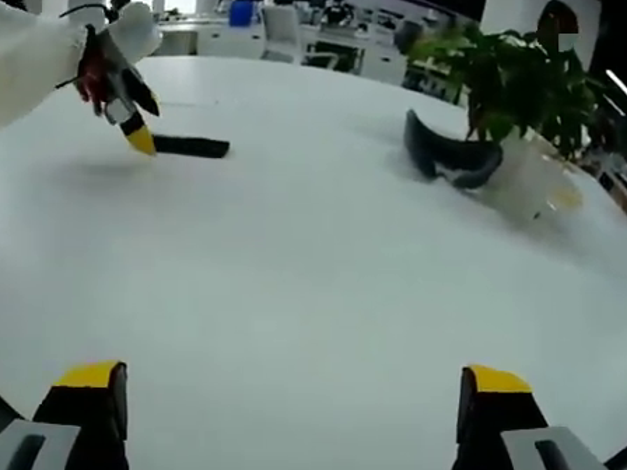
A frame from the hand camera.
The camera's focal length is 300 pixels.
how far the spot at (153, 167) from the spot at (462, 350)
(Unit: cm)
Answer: 41cm.
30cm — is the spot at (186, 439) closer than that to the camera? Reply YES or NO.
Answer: YES.
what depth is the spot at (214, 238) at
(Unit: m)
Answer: 0.27m.
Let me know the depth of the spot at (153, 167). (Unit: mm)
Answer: 343mm.
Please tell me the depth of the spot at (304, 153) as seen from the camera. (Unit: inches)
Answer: 17in.
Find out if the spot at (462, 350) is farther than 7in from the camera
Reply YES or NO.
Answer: YES.
